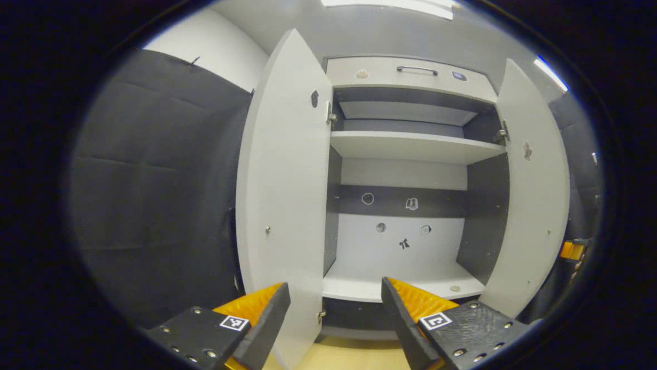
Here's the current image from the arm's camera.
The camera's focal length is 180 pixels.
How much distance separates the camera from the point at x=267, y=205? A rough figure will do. Somewhere near 19 cm.
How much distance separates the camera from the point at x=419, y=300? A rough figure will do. Somewhere near 9 cm.
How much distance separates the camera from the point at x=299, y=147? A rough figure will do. Somewhere near 27 cm.
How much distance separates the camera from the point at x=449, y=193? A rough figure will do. Somewhere near 58 cm.
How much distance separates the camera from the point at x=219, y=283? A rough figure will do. Somewhere near 73 cm.
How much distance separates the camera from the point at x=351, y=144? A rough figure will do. Somewhere near 50 cm.
